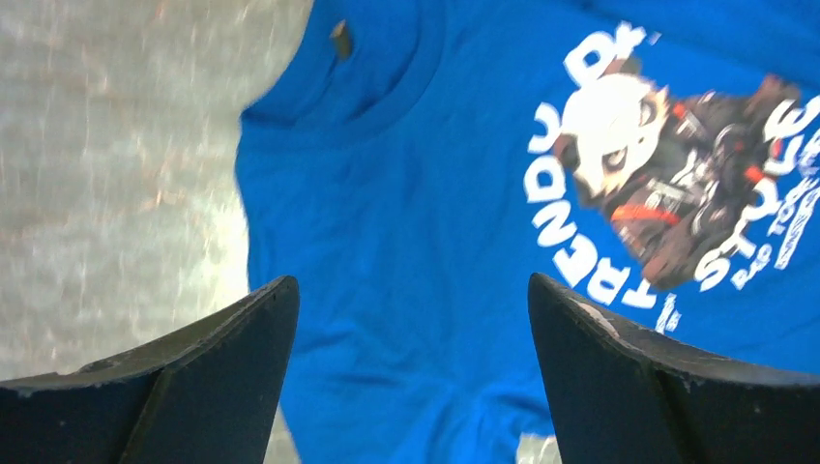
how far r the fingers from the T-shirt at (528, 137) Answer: Something like 17 centimetres.
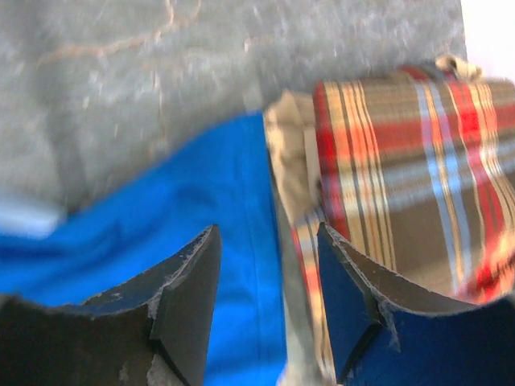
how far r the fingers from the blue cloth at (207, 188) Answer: Something like 9 centimetres.
